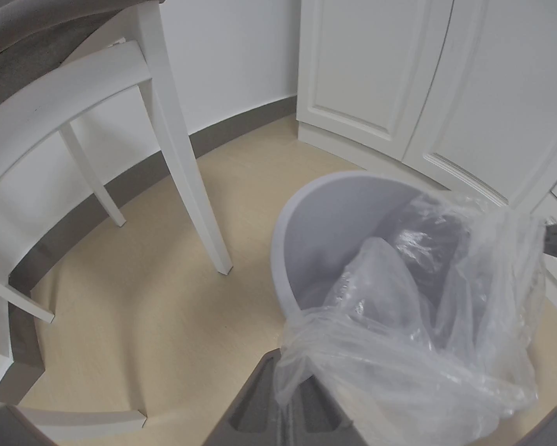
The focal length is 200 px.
### Of point (118, 363) and point (255, 190), which has the smaller depth? Return JSON.
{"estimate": "point (118, 363)"}

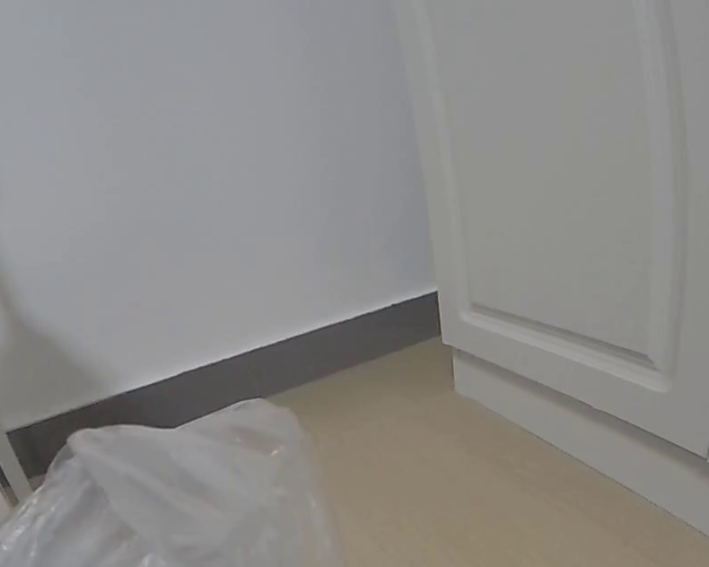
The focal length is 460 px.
### Of point (93, 410) and point (319, 279), which has the smaller depth? Return JSON.
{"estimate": "point (93, 410)"}

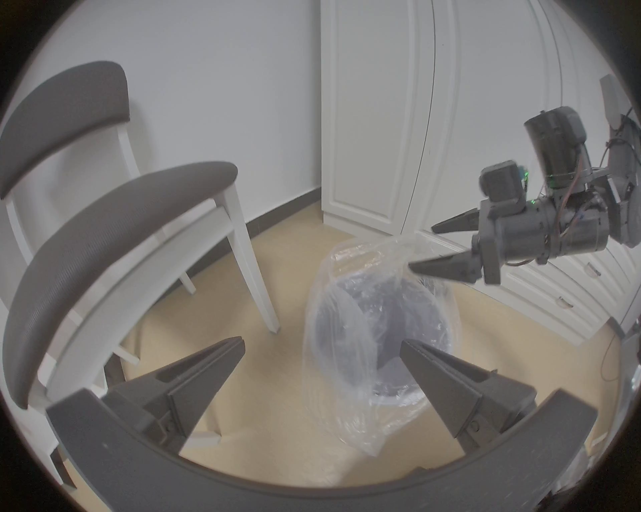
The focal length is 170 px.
### Of point (214, 266) and point (300, 159), which has the smaller depth? Return JSON.
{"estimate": "point (214, 266)"}

